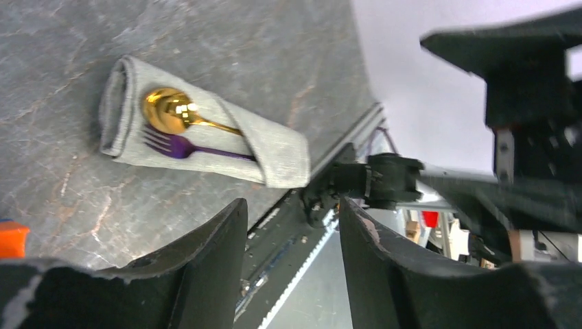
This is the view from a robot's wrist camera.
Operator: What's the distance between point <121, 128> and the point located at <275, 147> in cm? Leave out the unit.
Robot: 19.3
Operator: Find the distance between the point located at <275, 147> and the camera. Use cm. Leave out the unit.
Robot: 39.3
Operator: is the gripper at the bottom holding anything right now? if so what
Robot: no, nothing in it
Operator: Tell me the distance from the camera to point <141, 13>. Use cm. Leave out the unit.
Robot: 27.8
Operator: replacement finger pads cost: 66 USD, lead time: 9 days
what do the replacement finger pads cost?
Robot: The replacement finger pads cost 66 USD.
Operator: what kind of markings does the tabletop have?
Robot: It has marble-like veins in pale and rusty brown tones over the grey.
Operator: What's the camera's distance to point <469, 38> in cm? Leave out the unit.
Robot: 18.3
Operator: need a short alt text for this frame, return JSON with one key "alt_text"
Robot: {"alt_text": "Gold spoon and purple fork tucked in a folded light grey cloth on a table"}
